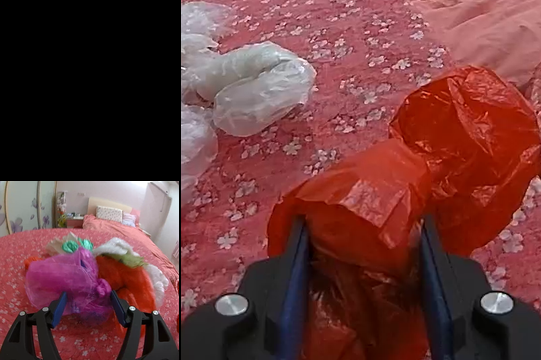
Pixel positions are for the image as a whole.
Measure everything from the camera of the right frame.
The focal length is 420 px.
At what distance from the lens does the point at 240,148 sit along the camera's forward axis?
25.1 cm

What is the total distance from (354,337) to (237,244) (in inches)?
4.80

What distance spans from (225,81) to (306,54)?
0.08 metres

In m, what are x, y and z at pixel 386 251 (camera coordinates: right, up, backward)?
(0.006, -0.018, -0.104)

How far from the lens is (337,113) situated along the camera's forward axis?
0.852 feet

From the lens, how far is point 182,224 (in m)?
0.22

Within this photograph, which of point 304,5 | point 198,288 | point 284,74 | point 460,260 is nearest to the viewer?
point 460,260

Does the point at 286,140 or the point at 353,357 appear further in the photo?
the point at 286,140

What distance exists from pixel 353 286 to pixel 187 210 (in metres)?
0.15

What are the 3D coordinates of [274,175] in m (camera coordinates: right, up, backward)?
(-0.049, 0.002, -0.232)

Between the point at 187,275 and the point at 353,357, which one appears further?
the point at 187,275

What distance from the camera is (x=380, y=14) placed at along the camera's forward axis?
340mm

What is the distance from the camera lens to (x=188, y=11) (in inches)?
13.60

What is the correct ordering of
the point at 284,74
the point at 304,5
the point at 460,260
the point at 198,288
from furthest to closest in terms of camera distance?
the point at 304,5
the point at 284,74
the point at 198,288
the point at 460,260

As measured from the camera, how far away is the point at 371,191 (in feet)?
0.37

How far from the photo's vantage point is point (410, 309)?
107 millimetres

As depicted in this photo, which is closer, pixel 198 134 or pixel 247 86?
pixel 198 134

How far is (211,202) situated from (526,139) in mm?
172

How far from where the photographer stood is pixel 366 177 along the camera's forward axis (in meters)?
0.12

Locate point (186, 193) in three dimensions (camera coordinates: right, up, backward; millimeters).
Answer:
(-91, -9, -203)

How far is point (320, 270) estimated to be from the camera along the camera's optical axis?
0.360 ft

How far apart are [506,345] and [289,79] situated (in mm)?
198
